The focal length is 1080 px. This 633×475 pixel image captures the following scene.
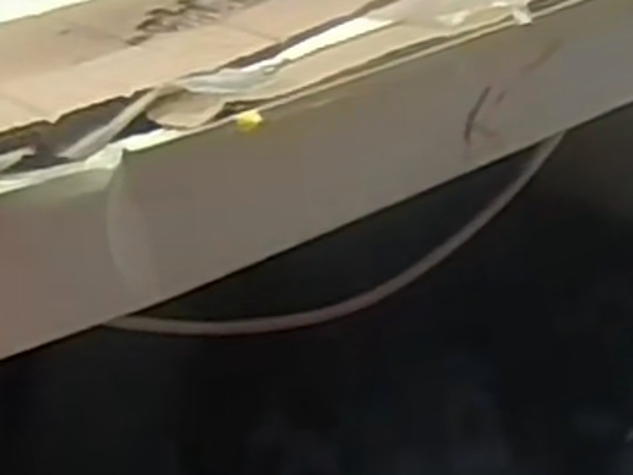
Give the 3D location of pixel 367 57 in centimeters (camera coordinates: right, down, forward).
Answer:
(2.1, -7.6, 47.3)

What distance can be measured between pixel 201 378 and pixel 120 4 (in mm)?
198

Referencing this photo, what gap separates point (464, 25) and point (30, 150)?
20.1cm

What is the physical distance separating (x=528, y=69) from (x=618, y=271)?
0.856 feet

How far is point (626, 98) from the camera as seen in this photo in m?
0.559

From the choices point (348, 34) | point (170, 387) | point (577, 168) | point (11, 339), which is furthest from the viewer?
point (577, 168)

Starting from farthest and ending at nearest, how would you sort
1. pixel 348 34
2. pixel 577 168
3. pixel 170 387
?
pixel 577 168, pixel 170 387, pixel 348 34

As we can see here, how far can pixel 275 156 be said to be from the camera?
43.4 centimetres

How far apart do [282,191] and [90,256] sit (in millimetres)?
86

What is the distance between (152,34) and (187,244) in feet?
0.473

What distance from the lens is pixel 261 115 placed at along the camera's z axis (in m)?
0.430

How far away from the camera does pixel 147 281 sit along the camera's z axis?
407 millimetres

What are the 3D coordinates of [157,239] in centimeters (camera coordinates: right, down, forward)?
(-6.0, 0.1, 40.8)

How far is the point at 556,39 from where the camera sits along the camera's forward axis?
523mm

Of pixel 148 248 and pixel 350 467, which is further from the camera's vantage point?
pixel 350 467

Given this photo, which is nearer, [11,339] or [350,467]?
[11,339]

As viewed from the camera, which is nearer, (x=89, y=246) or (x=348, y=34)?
(x=89, y=246)

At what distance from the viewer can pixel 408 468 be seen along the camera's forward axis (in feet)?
1.828

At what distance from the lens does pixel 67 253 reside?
1.272ft

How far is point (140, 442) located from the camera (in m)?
0.546

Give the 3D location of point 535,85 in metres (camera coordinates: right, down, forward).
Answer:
(0.102, -0.070, 0.521)

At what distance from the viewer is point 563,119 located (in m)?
0.535

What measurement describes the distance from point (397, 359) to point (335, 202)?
16.2 cm
